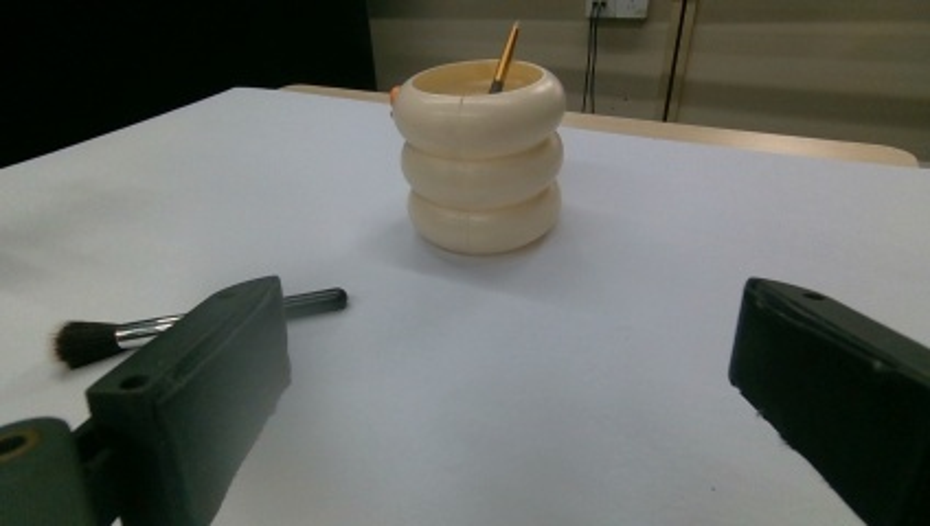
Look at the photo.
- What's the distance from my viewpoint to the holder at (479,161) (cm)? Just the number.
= 26.2
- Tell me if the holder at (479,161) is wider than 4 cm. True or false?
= True.
